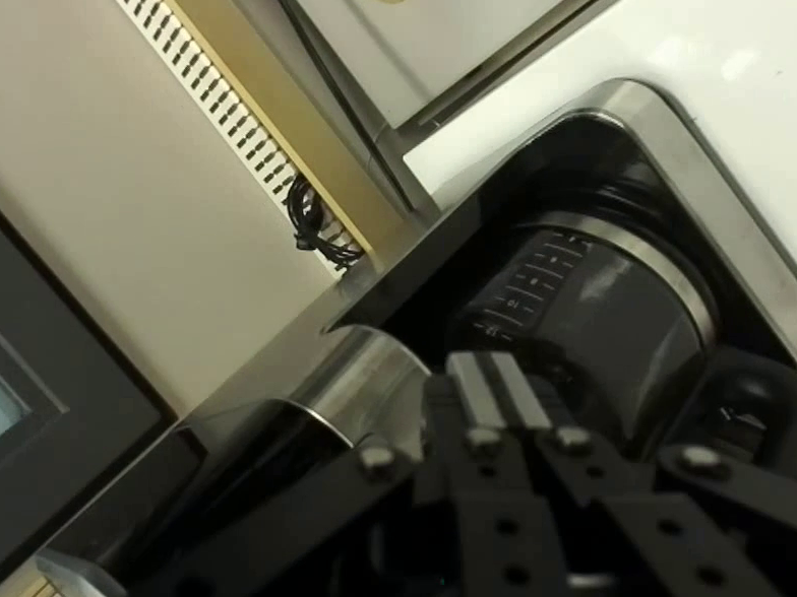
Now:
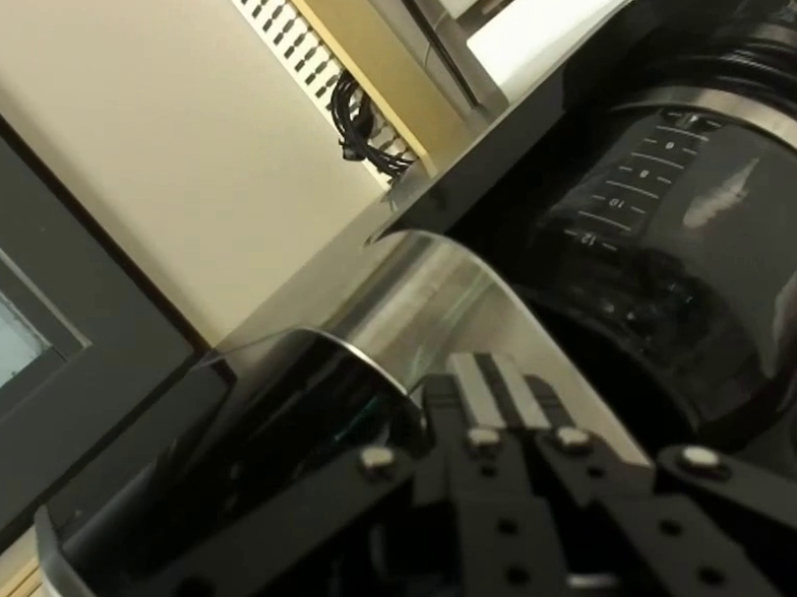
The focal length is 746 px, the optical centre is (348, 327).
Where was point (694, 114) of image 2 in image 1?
[573, 235]
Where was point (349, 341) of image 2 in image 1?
[310, 408]
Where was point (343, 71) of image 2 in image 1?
[297, 173]
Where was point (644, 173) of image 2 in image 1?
[534, 280]
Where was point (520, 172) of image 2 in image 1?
[442, 275]
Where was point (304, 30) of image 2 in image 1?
[264, 138]
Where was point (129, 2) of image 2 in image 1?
[111, 108]
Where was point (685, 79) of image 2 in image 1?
[567, 206]
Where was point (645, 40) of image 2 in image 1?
[539, 173]
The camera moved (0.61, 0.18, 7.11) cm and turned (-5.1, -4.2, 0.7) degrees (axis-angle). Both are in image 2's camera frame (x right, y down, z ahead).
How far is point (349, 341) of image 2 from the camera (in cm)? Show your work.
In image 1: (310, 408)
Lens distortion: small
Without the rotation = (310, 408) rotated by (5.1, 4.2, -0.7) degrees = (365, 341)
Shift in x = 365 - 349 = 16 px
Pixels from centre = 365 - 348 = 17 px
Depth = (focal length × move right - pixels from centre × move ahead) / shift = (746 × 0.61 - 17 × 7.11) / 16 = (455.06 - 120.87) / 16 = 334.19 / 16 = 20.9 cm
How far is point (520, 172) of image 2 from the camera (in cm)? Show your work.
In image 1: (442, 275)
Lens distortion: small
Without the rotation = (442, 275) rotated by (5.1, 4.2, -0.7) degrees = (498, 205)
Shift in y = 205 - 172 = 33 px
Pixels from centre = 205 - 327 = -122 px
Depth = (focal length × move down - pixels from centre × move ahead) / shift = (746 × 0.18 - (-122) × 7.11) / 33 = (134.28 - (-867.42)) / 33 = 1001.7 / 33 = 30.4 cm
